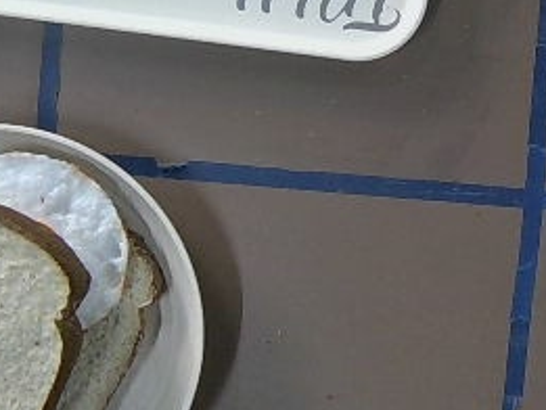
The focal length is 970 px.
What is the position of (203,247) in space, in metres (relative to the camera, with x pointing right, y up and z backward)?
(-0.034, -0.021, -0.498)

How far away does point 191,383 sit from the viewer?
1.558ft

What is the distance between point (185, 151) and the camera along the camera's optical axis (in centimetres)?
49.3

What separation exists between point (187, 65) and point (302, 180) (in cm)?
8.0

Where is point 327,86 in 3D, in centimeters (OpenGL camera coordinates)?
(2.7, 5.9, -48.2)

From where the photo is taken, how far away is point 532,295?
48.2cm

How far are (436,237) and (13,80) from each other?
22.3cm

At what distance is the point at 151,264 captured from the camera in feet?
1.587

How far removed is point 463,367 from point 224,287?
127 millimetres

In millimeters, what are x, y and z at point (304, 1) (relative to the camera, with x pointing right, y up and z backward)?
(15, 100, -477)

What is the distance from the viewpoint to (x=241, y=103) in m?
0.488

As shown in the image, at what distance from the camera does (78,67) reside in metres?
0.495

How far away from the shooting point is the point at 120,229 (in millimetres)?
478

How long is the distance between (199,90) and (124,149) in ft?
0.156

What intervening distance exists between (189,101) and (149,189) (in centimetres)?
4.8

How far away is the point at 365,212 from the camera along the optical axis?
1.596 ft

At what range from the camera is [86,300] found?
1.586ft

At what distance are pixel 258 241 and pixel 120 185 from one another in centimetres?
7.2
